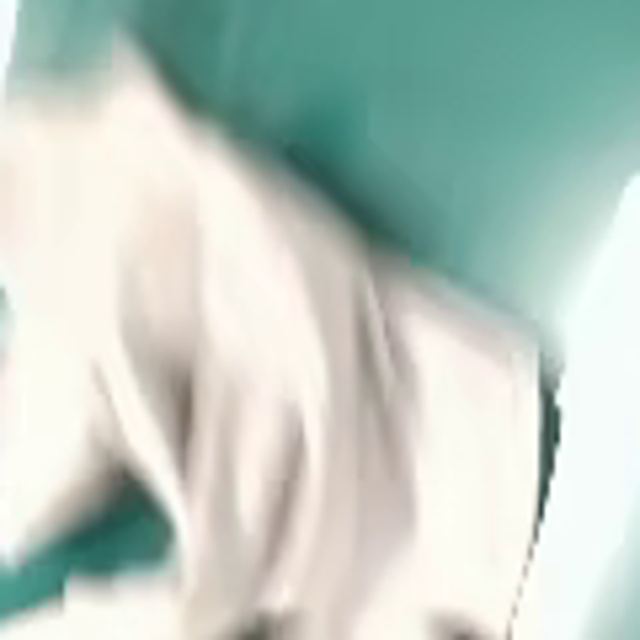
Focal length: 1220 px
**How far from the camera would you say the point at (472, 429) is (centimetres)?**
Looks like 44.1 centimetres.

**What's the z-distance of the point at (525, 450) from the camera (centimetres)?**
Somewhere near 43.0 centimetres.

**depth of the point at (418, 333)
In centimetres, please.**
Its depth is about 45.2 centimetres.

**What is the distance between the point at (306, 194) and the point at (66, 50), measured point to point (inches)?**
Around 5.8 inches, point to point.

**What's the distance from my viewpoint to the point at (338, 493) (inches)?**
Roughly 18.1 inches from the viewpoint.

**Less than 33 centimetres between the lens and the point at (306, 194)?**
No

